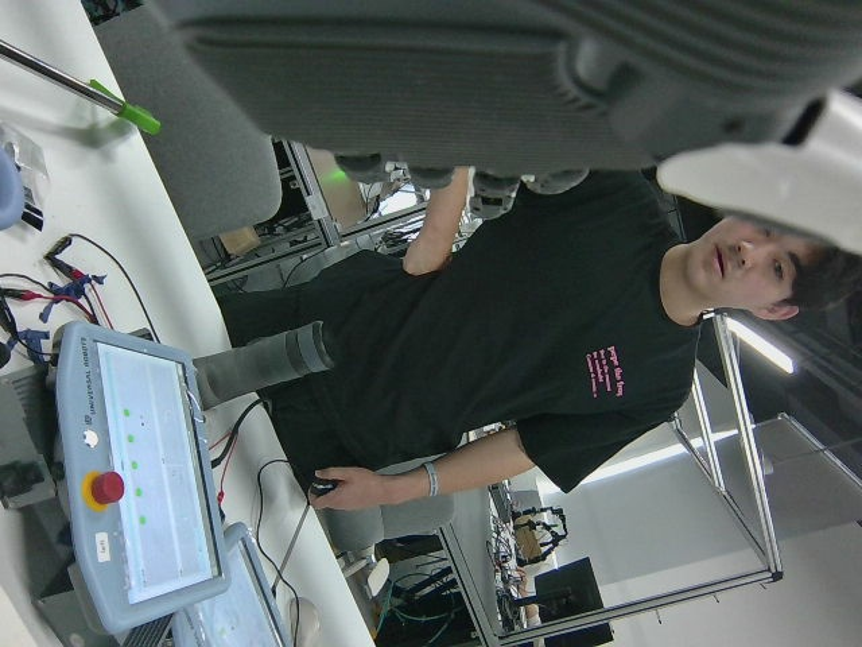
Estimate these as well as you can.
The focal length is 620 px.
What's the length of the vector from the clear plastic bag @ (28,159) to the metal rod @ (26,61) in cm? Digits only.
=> 11.4
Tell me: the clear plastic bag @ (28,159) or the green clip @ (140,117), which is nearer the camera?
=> clear plastic bag
